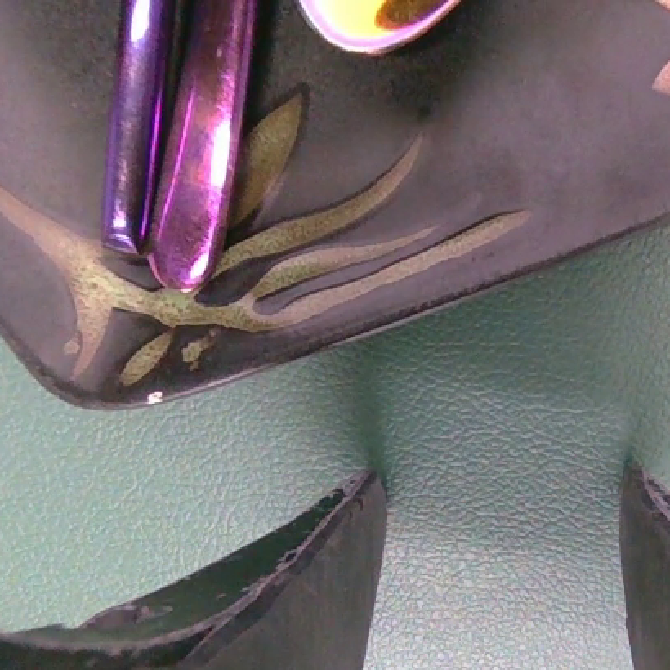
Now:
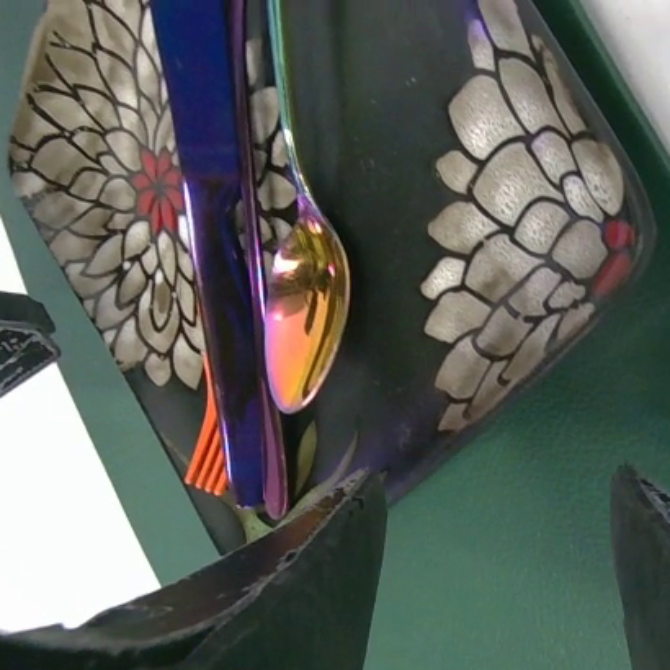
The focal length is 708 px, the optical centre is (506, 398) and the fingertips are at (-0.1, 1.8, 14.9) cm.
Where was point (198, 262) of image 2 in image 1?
out of view
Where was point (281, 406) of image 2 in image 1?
[327, 30]
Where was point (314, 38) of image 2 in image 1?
out of view
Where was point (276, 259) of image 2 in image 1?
out of view
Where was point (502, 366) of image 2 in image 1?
out of view
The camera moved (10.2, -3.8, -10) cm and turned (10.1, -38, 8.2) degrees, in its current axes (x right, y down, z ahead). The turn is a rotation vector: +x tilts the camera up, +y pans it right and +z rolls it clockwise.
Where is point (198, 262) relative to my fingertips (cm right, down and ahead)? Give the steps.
In image 1: out of view, so can't triangulate
Estimated depth ≈ 20.9 cm
Right of the camera = (x − centre x) × depth ÷ focal length = (198 − 506) × 20.9 ÷ 708 = -9.1 cm
Down from the camera = (y − centre y) × depth ÷ focal length = (262 − 398) × 20.9 ÷ 708 = -4.0 cm
Offset = (right, down, depth) − fingertips = (-9.1, -4.0, 20.9) − (-0.1, 1.8, 14.9) = (-9.0, -5.8, 6.0) cm
Between the fingers? no
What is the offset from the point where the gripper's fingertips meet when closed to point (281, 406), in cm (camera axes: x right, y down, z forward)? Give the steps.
In image 1: (327, 30)
Lens distortion: small
With the camera's turn undone = (327, 30) rotated by (-10.1, 38, -8.2) degrees = (771, 163)
Shift in x = 771 − 281 = 490 px
Pixels from centre = 771 − 506 = 265 px
Depth = (focal length × move right − pixels from centre × move ahead) ÷ shift = (708 × 10.2 − 265 × (-10)) ÷ 490 = (7221.6 − (-2650)) ÷ 490 = 9871.6 ÷ 490 = 20.1 cm
Right of the camera = (x − centre x) × depth ÷ focal length = (281 − 506) × 20.1 ÷ 708 = -6.4 cm
Down from the camera = (y − centre y) × depth ÷ focal length = (406 − 398) × 20.1 ÷ 708 = 0.2 cm
Offset = (right, down, depth) − fingertips = (-6.4, 0.2, 20.1) − (-0.1, 1.8, 14.9) = (-6.3, -1.6, 5.2) cm
Between the fingers? no
